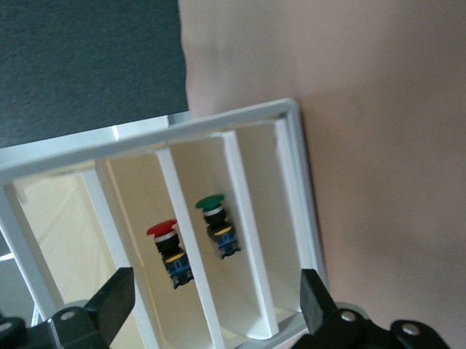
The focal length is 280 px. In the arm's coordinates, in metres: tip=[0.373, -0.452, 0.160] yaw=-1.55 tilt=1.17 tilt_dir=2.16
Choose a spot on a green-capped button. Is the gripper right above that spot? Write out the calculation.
Green-capped button: at (212, 201)
Going straight down, the gripper lands at: (406, 199)
Offset right in the image ≈ -0.165 m
Offset up in the image ≈ -0.082 m
Image right, in the arm's axes = (cos(yaw), sin(yaw)) = (cos(-1.55), sin(-1.55)) = (0.021, -1.000)
Image up, in the arm's axes = (-sin(yaw), cos(yaw)) = (1.000, 0.021)
Move = offset right · image right + offset up · image up = -0.165 · (0.021, -1.000) + (-0.082) · (1.000, 0.021) = (-0.085, 0.163) m
Target = tip + move = (0.373, -0.452) + (-0.085, 0.163) = (0.288, -0.289) m
Distance to move = √((-0.085)² + 0.163²) = 0.184 m
Lined up (within 0.02 m)? 0.184 ≥ 0.02, so no
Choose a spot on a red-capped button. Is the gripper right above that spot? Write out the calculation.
Red-capped button: at (164, 228)
Going straight down, the gripper lands at: (406, 199)
Offset right in the image ≈ -0.167 m
Offset up in the image ≈ -0.102 m
Image right, in the arm's axes = (cos(yaw), sin(yaw)) = (cos(-1.55), sin(-1.55)) = (0.021, -1.000)
Image up, in the arm's axes = (-sin(yaw), cos(yaw)) = (1.000, 0.021)
Move = offset right · image right + offset up · image up = -0.167 · (0.021, -1.000) + (-0.102) · (1.000, 0.021) = (-0.106, 0.165) m
Target = tip + move = (0.373, -0.452) + (-0.106, 0.165) = (0.267, -0.287) m
Distance to move = √((-0.106)² + 0.165²) = 0.196 m
Lined up (within 0.02 m)? 0.196 ≥ 0.02, so no
